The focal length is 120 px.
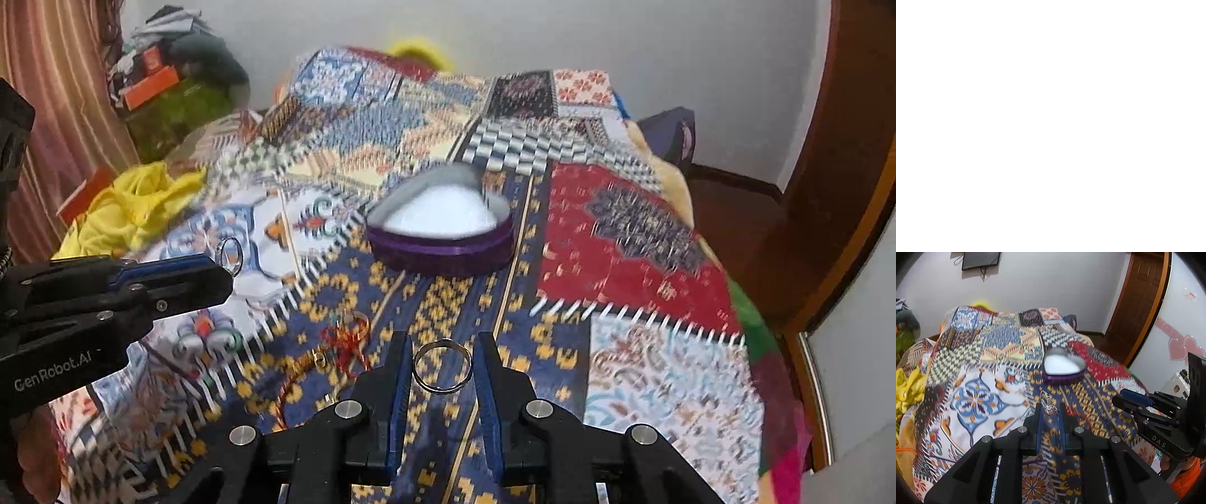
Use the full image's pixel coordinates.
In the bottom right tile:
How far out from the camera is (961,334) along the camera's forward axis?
15.15 inches

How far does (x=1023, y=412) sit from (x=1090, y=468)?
157 mm

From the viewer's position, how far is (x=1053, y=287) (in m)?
1.174

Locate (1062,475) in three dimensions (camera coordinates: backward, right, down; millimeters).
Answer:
(-117, 14, 130)

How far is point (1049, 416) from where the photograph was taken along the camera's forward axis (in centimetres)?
19.6

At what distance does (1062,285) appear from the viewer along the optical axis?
1195 mm

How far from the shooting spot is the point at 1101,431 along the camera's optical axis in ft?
0.592

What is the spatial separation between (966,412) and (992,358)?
162mm

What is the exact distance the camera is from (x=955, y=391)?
155 mm

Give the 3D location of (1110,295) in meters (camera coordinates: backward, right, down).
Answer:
(-1.508, 1.016, -1.398)

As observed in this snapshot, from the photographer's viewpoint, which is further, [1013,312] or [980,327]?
[1013,312]

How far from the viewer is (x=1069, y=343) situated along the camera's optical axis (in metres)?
0.397

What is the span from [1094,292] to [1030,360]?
1811mm

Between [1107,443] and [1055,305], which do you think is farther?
[1055,305]

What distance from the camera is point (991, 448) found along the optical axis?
0.193ft

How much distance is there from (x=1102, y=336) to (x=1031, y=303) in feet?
4.985

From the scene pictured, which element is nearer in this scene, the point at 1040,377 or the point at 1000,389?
the point at 1000,389
